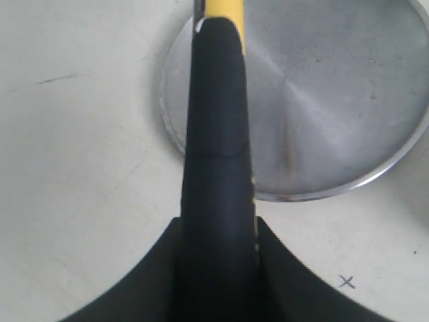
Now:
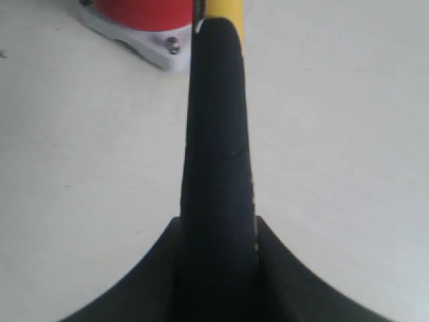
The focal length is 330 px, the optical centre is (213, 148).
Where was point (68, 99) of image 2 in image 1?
out of view
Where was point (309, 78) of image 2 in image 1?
out of view
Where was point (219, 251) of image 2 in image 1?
on the gripper
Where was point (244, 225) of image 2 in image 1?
on the gripper
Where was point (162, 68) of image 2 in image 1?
out of view
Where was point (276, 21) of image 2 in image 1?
out of view
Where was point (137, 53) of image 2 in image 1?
out of view
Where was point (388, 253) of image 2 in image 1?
out of view
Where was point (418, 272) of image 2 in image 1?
out of view
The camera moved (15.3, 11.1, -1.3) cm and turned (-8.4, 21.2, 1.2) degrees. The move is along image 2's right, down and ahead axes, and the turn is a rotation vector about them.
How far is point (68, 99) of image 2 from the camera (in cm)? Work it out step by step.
Same point in image 1: out of view, so can't triangulate
Depth ≈ 22.8 cm
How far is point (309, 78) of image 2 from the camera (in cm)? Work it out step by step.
Same point in image 1: out of view, so can't triangulate
Depth ≈ 24.1 cm
